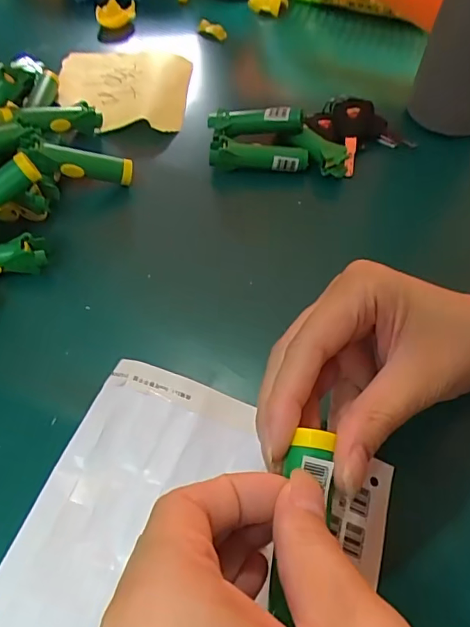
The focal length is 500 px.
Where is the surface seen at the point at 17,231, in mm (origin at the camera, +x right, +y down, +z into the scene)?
(-160, -60, 366)

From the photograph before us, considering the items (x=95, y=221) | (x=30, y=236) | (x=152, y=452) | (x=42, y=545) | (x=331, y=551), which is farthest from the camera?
(x=95, y=221)

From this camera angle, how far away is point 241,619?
4.05 inches

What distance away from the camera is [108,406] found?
0.255 m

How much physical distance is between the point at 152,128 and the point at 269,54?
0.204 m

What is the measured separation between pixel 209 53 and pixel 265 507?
1.789 ft

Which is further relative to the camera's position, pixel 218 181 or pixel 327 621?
pixel 218 181

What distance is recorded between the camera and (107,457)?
0.240 meters

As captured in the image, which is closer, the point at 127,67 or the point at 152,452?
the point at 152,452

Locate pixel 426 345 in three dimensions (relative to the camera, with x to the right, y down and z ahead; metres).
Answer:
(0.078, 0.013, 0.202)

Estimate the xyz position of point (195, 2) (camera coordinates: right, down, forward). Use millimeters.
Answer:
(-48, -372, 596)

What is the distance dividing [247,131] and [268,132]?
17mm

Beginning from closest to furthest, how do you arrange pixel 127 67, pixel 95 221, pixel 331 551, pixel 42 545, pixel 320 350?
1. pixel 331 551
2. pixel 320 350
3. pixel 42 545
4. pixel 95 221
5. pixel 127 67

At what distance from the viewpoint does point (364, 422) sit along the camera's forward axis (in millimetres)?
185

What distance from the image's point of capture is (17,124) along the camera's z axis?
369 millimetres

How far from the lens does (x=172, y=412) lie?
25.5 cm

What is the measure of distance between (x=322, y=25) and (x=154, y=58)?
21.1 centimetres

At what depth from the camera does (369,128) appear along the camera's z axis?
0.427 m

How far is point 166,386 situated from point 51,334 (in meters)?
0.121

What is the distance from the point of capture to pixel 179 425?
253 millimetres

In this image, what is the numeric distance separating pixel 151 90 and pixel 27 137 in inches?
5.61

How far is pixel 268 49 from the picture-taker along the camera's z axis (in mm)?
543

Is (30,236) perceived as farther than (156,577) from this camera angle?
Yes
